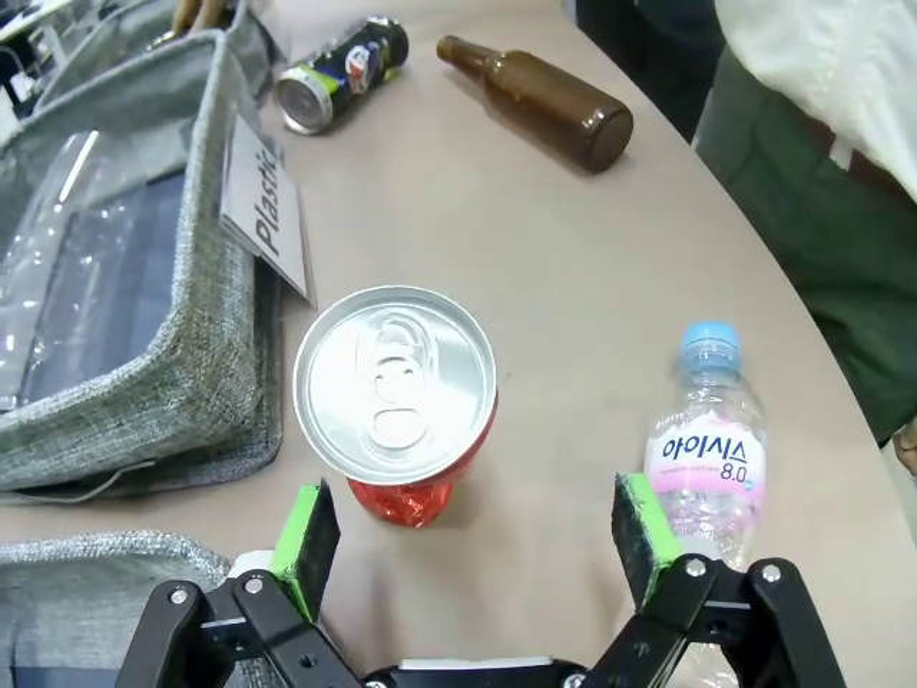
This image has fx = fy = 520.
The grey woven basket at (186, 394) is the target; the vertical direction the black can at (330, 79) needs to travel in the image is down.
Sliding the light red can at (396, 369) over to the black can at (330, 79) would move it in the image in this vertical direction: up.
Judged by distance to the camera, the light red can at (396, 369) versus the black can at (330, 79) is closer.
Since the grey woven basket at (186, 394) won't move, the light red can at (396, 369) must go to the left in the image to meet it.
The depth of the black can at (330, 79) relative to the grey woven basket at (186, 394), from the camera's perspective: farther.
